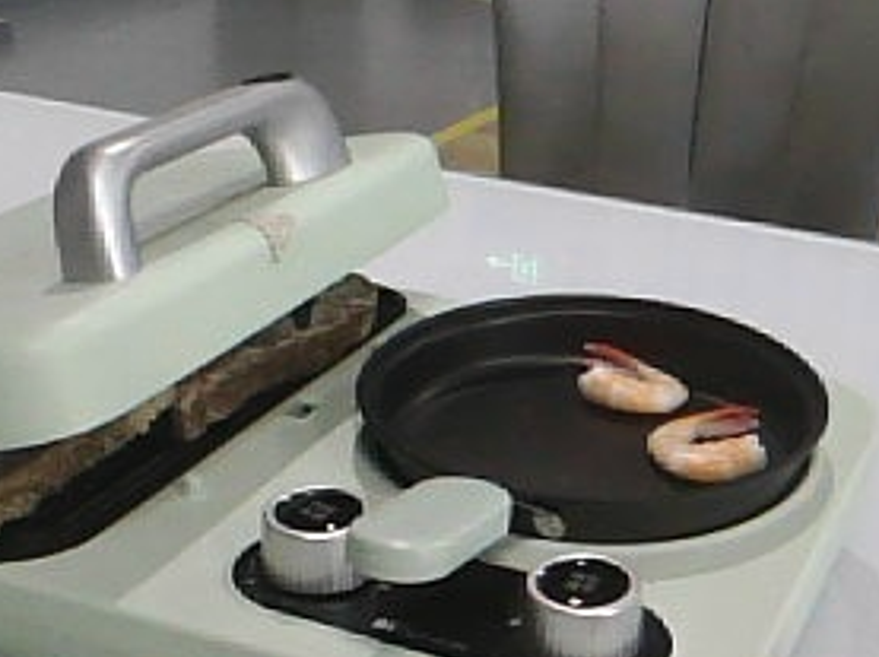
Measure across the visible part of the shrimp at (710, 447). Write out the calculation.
True size ~ 3.7 cm
Endpoints: (654, 460), (756, 437)
Apparent size = sqrt((756 - 654)**2 + (460 - 437)**2) = 105 px
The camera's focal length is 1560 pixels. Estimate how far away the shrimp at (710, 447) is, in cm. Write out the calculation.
Depth = focal length * true size / apparent size = 1560 * 3.7 / 105 = 55.0 cm
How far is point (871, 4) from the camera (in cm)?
168.8
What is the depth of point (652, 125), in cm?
185.1
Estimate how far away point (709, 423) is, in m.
0.563
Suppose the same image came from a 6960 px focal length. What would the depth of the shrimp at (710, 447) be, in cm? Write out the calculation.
Depth = focal length * true size / apparent size = 6960 * 3.7 / 105 = 245.3 cm
